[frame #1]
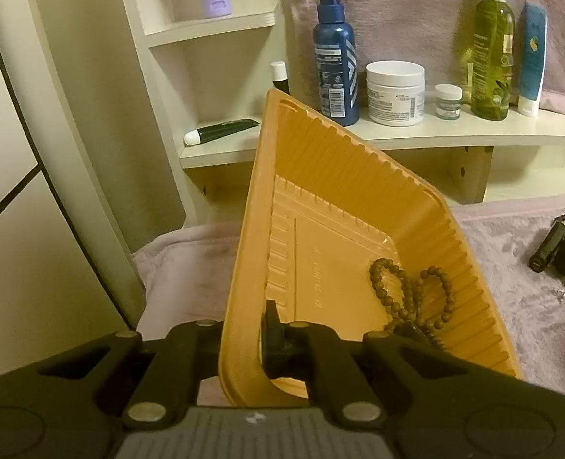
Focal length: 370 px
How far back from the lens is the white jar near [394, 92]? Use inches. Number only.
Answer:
12.9
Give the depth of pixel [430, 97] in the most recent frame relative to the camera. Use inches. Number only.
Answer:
14.3
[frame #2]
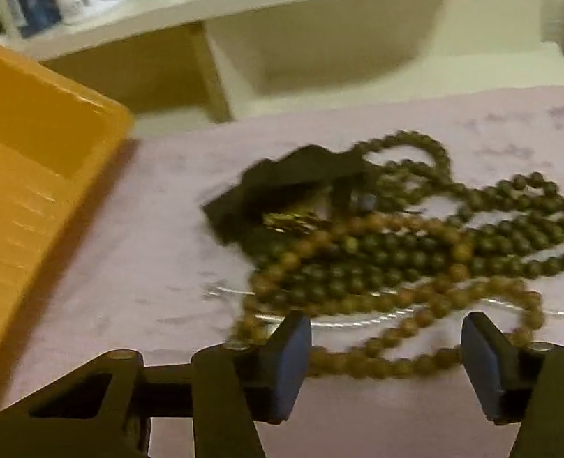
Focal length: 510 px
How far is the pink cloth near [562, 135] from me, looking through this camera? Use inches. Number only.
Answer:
9.9
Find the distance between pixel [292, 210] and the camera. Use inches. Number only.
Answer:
9.3
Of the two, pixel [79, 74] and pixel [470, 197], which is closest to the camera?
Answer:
pixel [470, 197]
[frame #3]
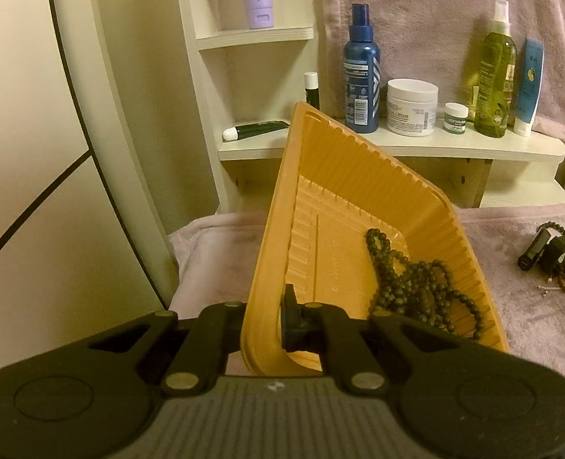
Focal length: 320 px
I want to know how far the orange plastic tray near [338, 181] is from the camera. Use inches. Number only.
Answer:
12.6
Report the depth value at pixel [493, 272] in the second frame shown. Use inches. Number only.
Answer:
7.8
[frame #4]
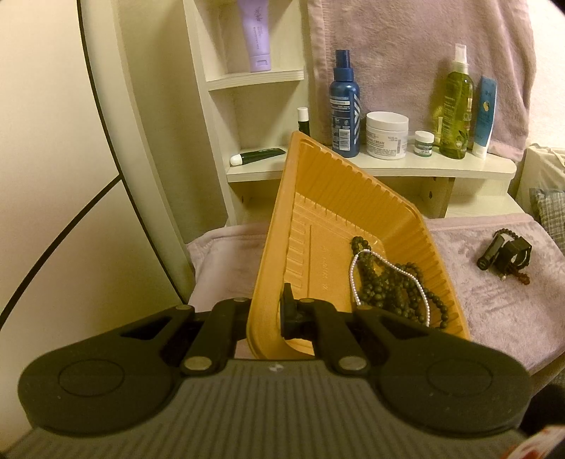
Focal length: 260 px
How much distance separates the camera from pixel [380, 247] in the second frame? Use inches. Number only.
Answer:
8.3
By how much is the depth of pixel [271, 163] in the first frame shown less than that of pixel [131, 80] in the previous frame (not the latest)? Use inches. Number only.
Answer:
6.6
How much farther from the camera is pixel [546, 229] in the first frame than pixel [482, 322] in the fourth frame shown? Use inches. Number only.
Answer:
4.7
